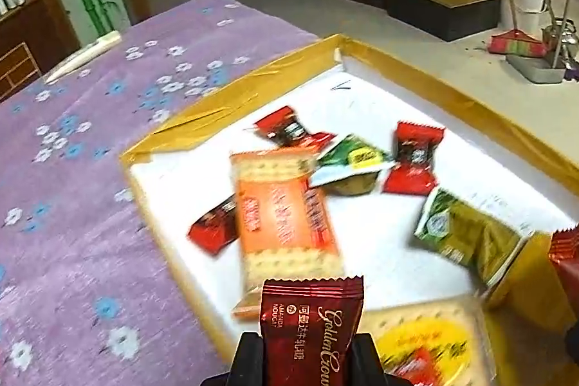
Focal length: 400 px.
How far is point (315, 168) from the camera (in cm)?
26.9
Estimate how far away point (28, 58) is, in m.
0.87
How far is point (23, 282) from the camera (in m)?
0.28
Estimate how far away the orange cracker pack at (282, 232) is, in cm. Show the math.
Physical size ≈ 5.7 cm
Edges: (238, 234), (334, 231)
Size in pixels = √((334 − 238)² + (234 − 231)²) = 96 px
Distance from the camera = focal length × physical size / size in pixels = 400 × 5.7 / 96 = 23.8 cm
